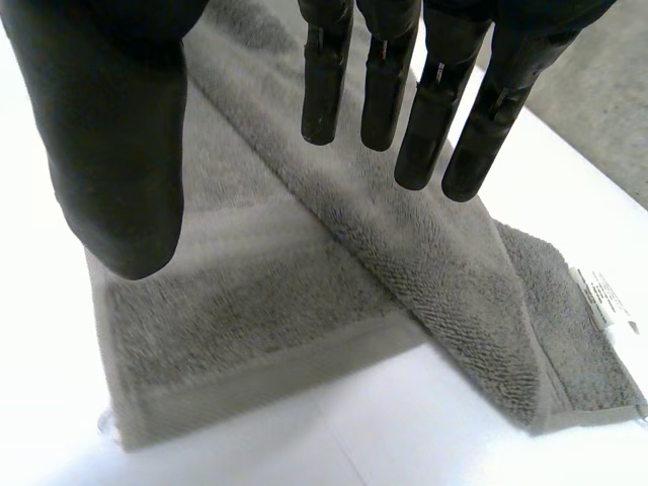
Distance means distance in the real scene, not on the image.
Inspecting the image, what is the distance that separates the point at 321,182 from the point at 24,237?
0.15 m

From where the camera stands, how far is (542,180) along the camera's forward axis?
434 millimetres

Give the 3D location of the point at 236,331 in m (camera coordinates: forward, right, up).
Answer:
(0.180, -0.038, -0.041)

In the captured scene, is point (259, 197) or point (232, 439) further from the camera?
point (259, 197)

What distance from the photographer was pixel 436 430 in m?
0.19

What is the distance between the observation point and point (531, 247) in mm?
301

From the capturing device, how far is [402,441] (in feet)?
0.59

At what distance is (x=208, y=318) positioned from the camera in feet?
0.58

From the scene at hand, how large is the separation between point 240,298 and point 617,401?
23.9 cm

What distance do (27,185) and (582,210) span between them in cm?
48.5

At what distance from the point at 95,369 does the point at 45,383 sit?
1.6 cm

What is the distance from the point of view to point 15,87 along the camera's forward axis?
22.5cm

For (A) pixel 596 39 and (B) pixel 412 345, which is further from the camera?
(A) pixel 596 39

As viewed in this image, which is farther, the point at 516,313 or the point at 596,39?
the point at 596,39

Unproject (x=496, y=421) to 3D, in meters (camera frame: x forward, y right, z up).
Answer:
(0.207, 0.092, -0.095)

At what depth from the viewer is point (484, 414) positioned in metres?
0.21

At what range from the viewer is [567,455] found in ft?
0.70
